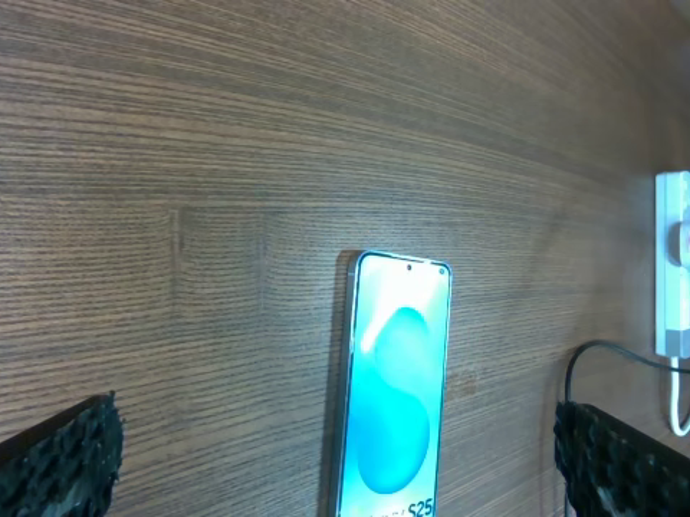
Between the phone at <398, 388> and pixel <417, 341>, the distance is 2.7 cm.
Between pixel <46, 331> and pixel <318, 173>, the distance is 12.6 cm.
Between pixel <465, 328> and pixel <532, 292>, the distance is 8.4 cm.
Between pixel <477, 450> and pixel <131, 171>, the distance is 25.7 cm.
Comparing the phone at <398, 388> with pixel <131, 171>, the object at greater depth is the phone at <398, 388>.
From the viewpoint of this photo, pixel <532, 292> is 34.1 cm away.
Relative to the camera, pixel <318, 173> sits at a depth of 21.9 cm.
